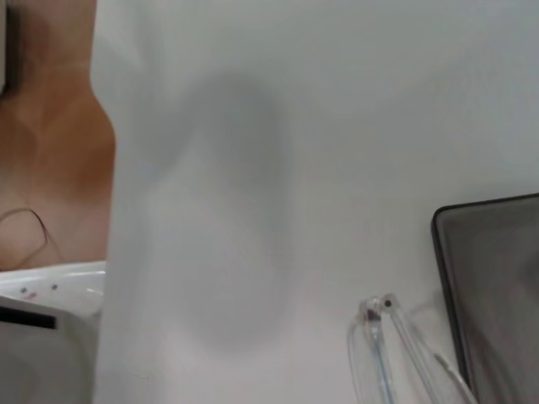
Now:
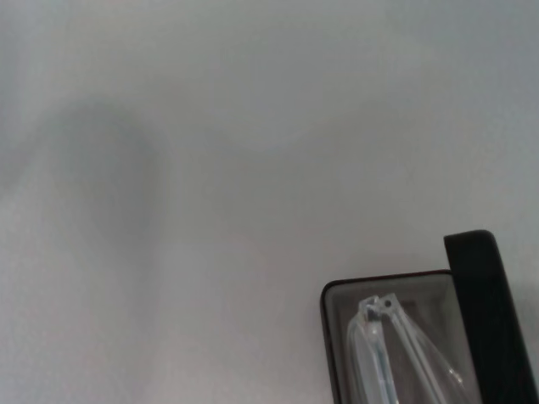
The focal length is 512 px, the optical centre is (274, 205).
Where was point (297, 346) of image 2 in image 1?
[407, 262]
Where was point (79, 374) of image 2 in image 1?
[231, 287]
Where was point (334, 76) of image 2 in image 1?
[429, 27]
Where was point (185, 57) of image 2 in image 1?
[293, 22]
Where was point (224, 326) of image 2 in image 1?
[344, 247]
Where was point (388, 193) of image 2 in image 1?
[484, 129]
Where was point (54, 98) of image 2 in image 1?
[188, 68]
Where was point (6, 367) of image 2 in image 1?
[175, 283]
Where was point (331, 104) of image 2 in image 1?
[427, 53]
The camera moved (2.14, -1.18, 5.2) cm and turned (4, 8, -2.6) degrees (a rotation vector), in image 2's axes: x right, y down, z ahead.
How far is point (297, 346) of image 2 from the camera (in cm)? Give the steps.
In image 1: (407, 262)
Lens distortion: small
Without the rotation = (407, 262) rotated by (-4, -8, 2.6) degrees = (330, 301)
Disparity in y = 301 − 346 = -45 px
Pixels from centre = 301 − 205 = 96 px
Depth = (focal length × move down − pixels from centre × move ahead) ÷ disparity = (512 × (-1.18) − 96 × 5.2) ÷ (-45) = (-604.16 − 499.2) ÷ (-45) = -1103.36 ÷ (-45) = 24.5 cm
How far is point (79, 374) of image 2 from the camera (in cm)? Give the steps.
In image 1: (231, 287)
Lens distortion: small
Without the rotation = (231, 287) rotated by (-4, -8, 2.6) degrees = (152, 323)
Disparity in x = 152 − 79 = 73 px
Pixels from centre = 152 − 274 = -122 px
Depth = (focal length × move right − pixels from centre × move ahead) ÷ disparity = (512 × 2.14 − (-122) × 5.2) ÷ 73 = (1095.68 − (-634.4)) ÷ 73 = 1730.08 ÷ 73 = 23.7 cm
